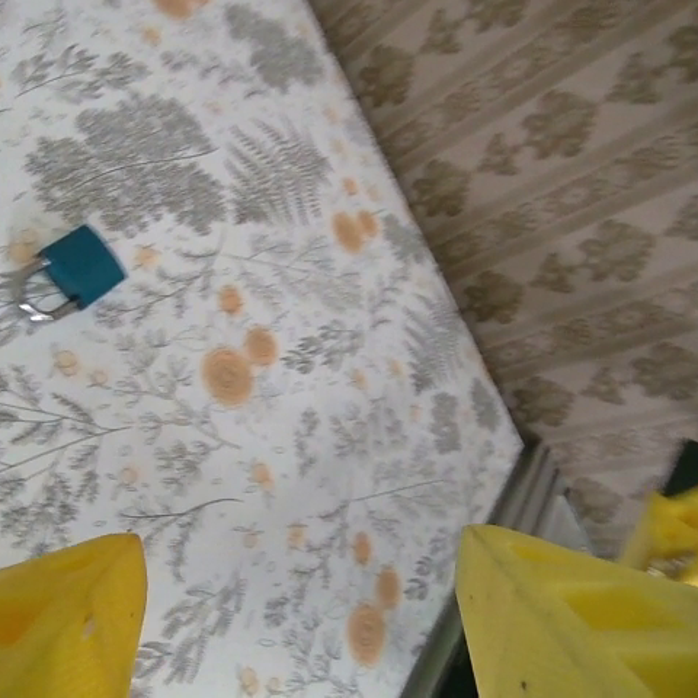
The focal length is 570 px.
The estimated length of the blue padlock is 6 cm.
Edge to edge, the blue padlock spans 4 cm.
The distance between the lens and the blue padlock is 30 cm.
